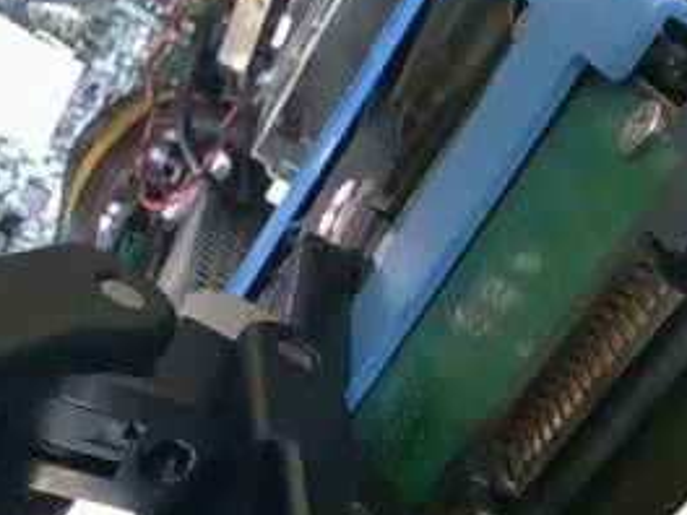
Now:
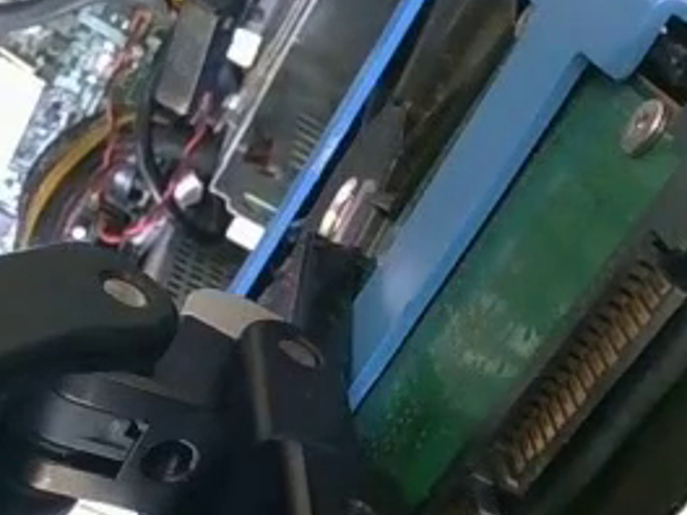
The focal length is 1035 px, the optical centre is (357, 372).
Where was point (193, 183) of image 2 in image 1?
[223, 160]
